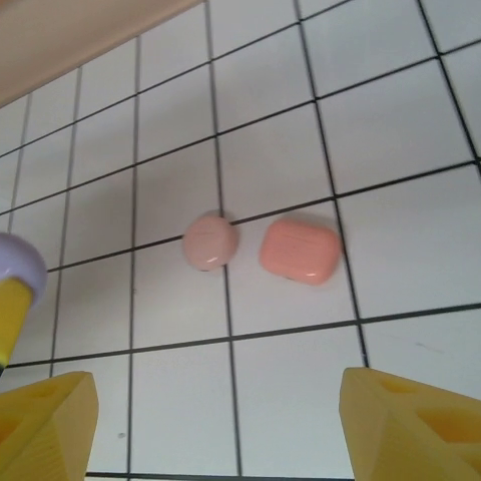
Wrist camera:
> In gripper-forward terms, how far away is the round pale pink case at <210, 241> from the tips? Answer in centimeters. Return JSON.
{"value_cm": 23.4}
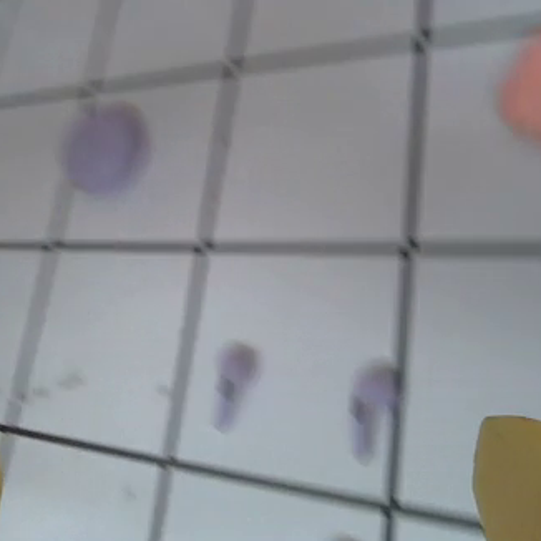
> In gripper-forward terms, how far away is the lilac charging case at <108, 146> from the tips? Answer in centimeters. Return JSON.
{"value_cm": 27.4}
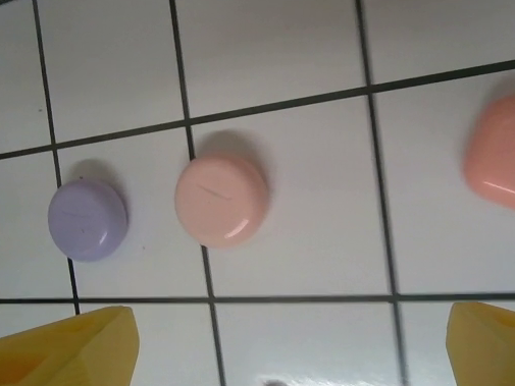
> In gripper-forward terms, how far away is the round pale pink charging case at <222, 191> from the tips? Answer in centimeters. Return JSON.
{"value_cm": 10.3}
